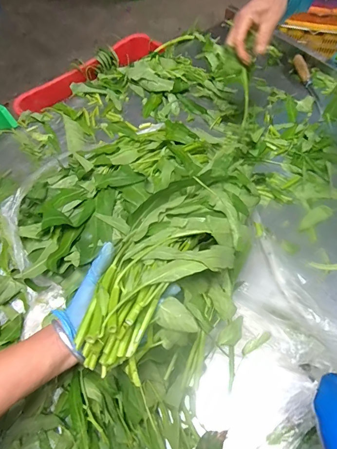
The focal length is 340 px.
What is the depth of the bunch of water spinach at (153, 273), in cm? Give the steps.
Endpoints: (75, 344), (239, 198)
Actual span ~ 28.4 cm
Span in the image = sqrt((239 - 75)**2 + (344 - 198)**2) = 220 px
Distance = focal length * actual span / span in the image = 340 * 28.4 / 220 = 43.9 cm
